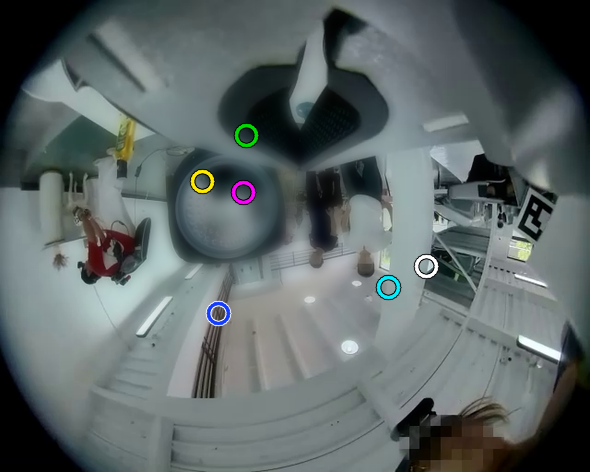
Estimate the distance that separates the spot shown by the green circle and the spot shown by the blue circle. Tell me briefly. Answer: About 4332 mm, straight-line.
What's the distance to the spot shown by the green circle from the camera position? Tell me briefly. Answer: Roughly 58 mm.
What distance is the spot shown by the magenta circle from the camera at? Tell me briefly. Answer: I'd estimate 295 mm.
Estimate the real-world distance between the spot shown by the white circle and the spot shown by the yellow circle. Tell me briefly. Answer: ~1383 mm
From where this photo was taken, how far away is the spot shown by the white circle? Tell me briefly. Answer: Depth: 843 mm.
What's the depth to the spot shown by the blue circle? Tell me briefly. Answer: Somewhere near 3218 mm.
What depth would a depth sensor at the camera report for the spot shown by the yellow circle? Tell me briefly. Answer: 265 mm from the camera.
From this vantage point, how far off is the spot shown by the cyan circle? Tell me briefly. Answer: Somewhere near 1054 mm.
